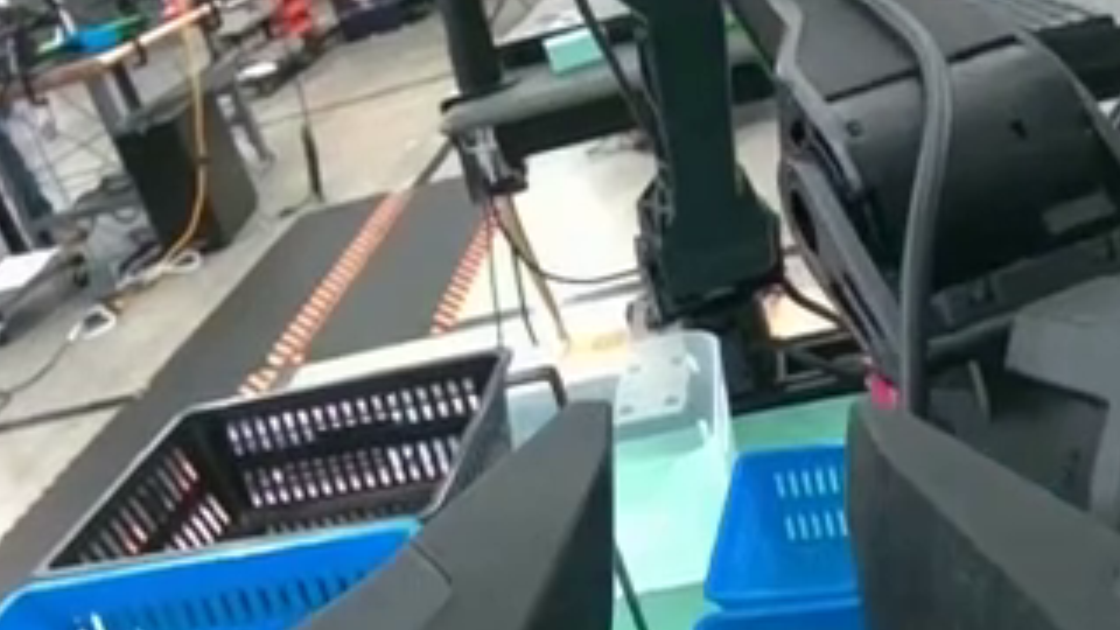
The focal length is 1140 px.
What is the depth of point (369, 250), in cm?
384.6
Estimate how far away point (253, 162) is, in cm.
495.9
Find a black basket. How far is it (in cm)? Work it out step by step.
Pixel: (351, 453)
Opposite edges: (101, 501), (507, 422)
Span in pixels = sqrt((507 - 101)^2 + (501 - 422)^2) = 414 px
Physical span ≈ 15.8 cm
Depth = focal length * physical span / span in pixels = 1140 * 15.8 / 414 = 43.5 cm
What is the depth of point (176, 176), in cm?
443.9
